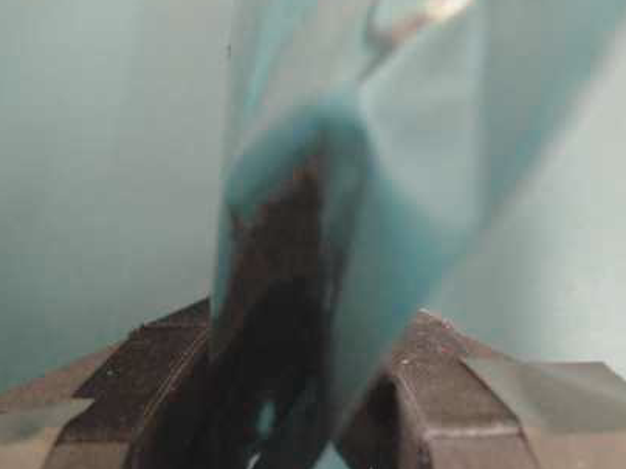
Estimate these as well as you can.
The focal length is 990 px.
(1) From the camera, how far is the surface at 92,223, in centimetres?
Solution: 17.8 cm
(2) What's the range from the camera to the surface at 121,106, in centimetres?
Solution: 19.2 cm
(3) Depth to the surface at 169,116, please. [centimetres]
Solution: 19.2 cm
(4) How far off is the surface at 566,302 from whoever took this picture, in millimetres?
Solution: 178 mm
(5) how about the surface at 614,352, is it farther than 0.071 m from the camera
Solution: yep
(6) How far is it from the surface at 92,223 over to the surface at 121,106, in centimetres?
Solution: 2.7 cm
